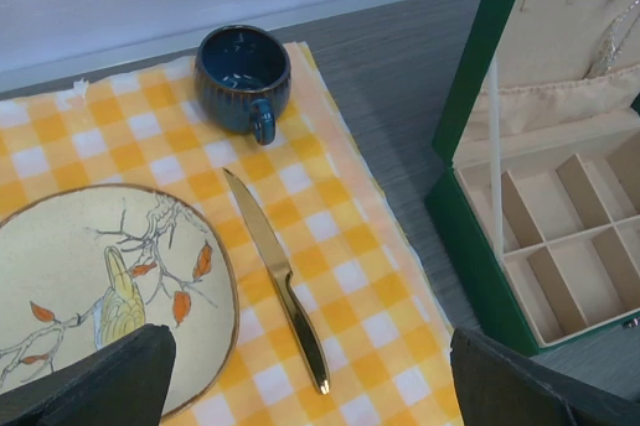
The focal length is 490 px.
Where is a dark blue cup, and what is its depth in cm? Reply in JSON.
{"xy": [241, 62], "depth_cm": 44.6}
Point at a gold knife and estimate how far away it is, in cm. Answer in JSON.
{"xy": [263, 235], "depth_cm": 41.9}
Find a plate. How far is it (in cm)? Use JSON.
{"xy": [98, 263], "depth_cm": 37.9}
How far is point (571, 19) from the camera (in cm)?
35.6
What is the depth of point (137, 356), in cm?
12.1
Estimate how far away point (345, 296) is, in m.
0.413
